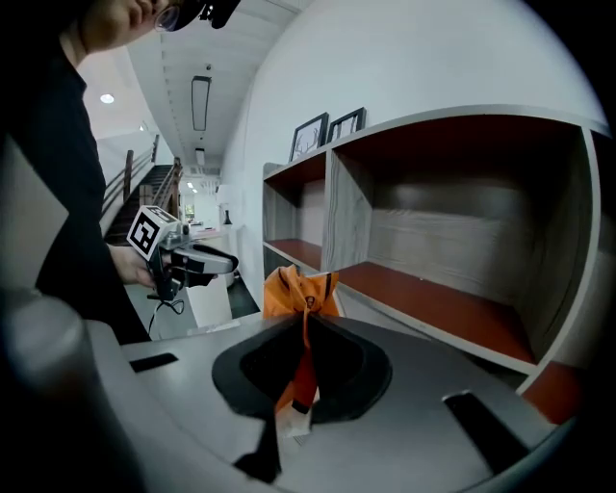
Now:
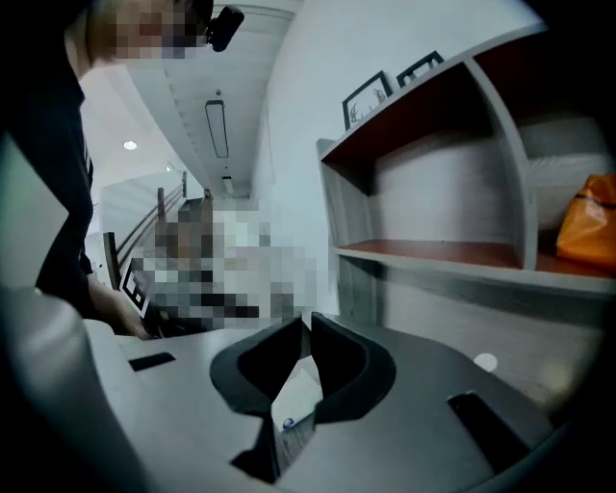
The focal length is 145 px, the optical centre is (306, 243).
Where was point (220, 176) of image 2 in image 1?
[194, 147]
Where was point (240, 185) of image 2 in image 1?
[212, 158]
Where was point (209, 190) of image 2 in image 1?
[179, 158]
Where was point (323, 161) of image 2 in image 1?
[266, 181]
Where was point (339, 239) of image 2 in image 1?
[268, 236]
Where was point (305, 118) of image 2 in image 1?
[274, 126]
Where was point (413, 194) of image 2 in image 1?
[318, 214]
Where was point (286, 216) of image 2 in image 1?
[247, 203]
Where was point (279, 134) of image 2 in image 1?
[254, 127]
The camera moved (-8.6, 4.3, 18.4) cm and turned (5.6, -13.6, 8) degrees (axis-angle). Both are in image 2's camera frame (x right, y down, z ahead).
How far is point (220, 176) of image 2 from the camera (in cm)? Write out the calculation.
Same point in image 1: (194, 147)
Lens distortion: too large to triangulate
Depth by eye ≈ 330.2 cm
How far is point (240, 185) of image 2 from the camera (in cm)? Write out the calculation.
Same point in image 1: (212, 158)
Lens distortion: too large to triangulate
Depth by eye ≈ 415.2 cm
